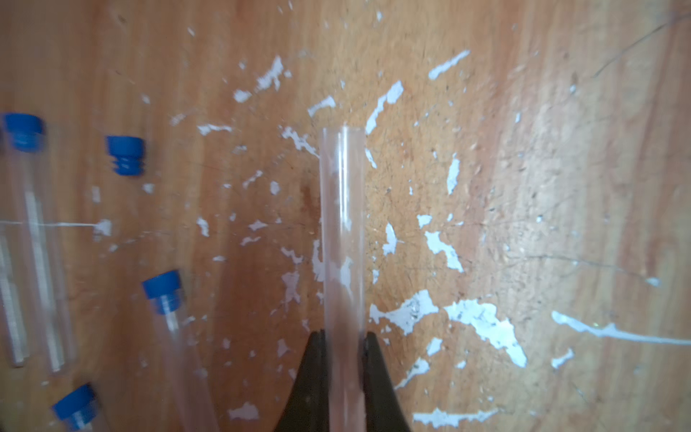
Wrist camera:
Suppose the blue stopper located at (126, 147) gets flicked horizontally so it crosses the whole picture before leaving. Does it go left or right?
Right
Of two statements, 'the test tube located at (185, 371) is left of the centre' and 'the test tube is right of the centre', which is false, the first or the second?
The second
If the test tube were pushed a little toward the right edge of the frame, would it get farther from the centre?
No
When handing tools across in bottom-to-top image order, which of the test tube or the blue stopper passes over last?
The blue stopper
